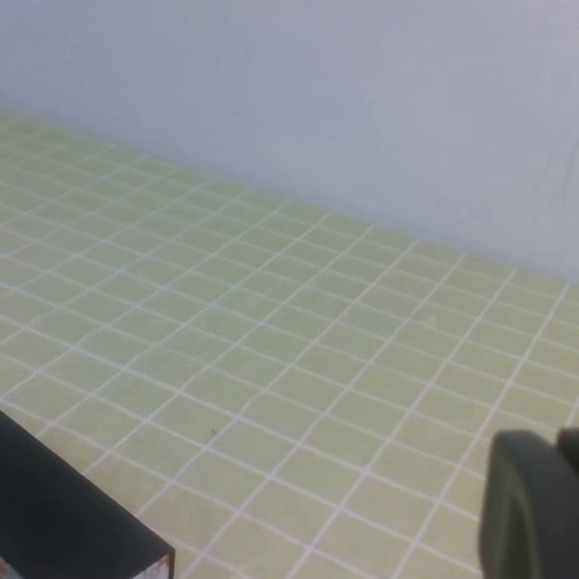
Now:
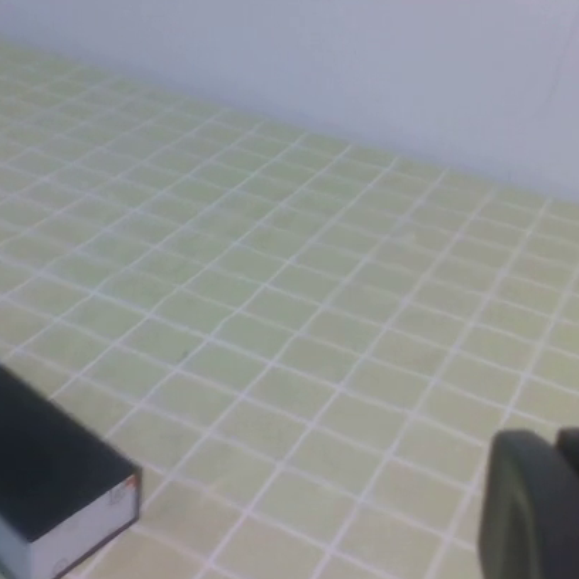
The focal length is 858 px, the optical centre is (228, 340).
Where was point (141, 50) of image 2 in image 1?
[171, 133]
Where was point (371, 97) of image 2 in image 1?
[392, 183]
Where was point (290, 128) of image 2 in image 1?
[313, 210]
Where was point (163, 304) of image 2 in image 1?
[193, 382]
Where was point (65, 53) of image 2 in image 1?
[98, 133]
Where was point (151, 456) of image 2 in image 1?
[183, 534]
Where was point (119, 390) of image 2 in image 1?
[151, 468]
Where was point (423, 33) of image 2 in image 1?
[444, 126]
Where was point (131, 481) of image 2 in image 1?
[165, 561]
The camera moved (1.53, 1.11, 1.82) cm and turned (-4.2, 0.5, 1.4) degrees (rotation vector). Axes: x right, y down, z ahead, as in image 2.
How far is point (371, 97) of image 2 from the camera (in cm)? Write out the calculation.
In image 1: (392, 183)
Lens distortion: small
Without the rotation = (392, 183) rotated by (4.2, -0.5, -1.4) degrees = (382, 113)
Parallax in y = 113 − 97 = 16 px
Pixels from centre = 113 − 340 = -227 px
Depth = (focal length × move down − pixels from centre × move ahead) ÷ parallax = (858 × 1.11 − (-227) × 1.82) ÷ 16 = (952.38 − (-413.14)) ÷ 16 = 1365.52 ÷ 16 = 85.3 cm
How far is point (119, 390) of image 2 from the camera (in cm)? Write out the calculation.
In image 1: (151, 468)
Lens distortion: small
Without the rotation = (151, 468) rotated by (4.2, -0.5, -1.4) degrees = (146, 406)
Parallax in x = 146 − 119 = 27 px
Pixels from centre = 146 − 228 = -82 px
Depth = (focal length × move right − pixels from centre × move ahead) ÷ parallax = (858 × 1.53 − (-82) × 1.82) ÷ 27 = (1312.74 − (-149.24)) ÷ 27 = 1461.98 ÷ 27 = 54.1 cm
